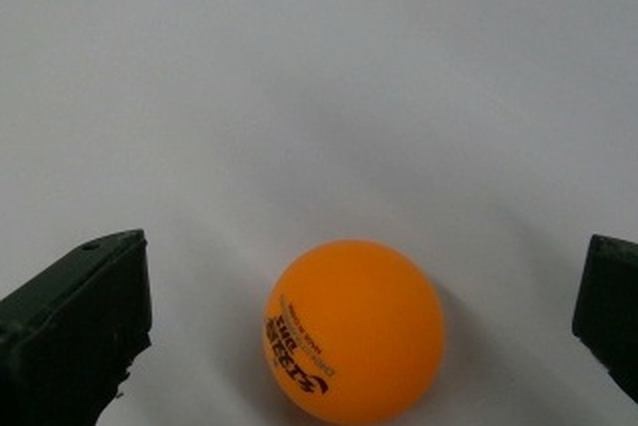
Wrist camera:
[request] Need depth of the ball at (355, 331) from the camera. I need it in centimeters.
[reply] 8.2 centimeters.
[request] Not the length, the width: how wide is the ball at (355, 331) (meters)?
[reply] 0.037 meters.
